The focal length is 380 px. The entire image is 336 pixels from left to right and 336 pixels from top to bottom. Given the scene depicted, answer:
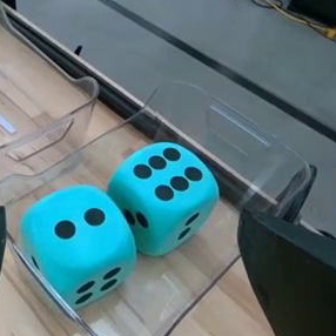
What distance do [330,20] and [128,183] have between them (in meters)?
2.90

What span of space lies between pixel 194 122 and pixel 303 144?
1682mm

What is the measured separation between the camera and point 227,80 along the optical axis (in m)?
2.24

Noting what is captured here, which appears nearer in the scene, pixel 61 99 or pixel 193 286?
pixel 193 286

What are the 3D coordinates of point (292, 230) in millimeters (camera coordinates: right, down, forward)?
(28, 15, 97)

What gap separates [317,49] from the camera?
261.9 centimetres

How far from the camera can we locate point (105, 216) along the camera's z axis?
319 millimetres

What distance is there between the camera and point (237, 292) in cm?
40.3

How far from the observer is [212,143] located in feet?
1.47

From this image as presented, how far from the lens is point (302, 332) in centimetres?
8.8

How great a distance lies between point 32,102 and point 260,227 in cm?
46.1

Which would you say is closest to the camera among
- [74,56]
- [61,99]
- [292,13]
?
[61,99]

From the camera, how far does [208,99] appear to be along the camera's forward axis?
41.7cm

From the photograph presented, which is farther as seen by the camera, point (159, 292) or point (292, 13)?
point (292, 13)

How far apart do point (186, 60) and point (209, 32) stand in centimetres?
38.5

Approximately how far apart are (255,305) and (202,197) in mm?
125

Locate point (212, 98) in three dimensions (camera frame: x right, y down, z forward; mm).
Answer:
(44, -73, 415)

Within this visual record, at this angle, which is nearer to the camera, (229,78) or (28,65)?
(28,65)

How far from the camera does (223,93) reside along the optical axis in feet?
7.09

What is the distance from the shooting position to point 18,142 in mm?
340

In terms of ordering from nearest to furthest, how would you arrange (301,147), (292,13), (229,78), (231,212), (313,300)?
(313,300), (231,212), (301,147), (229,78), (292,13)

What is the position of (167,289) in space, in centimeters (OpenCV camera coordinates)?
(-0.2, 11.9, 38.4)

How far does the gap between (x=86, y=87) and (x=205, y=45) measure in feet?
6.76
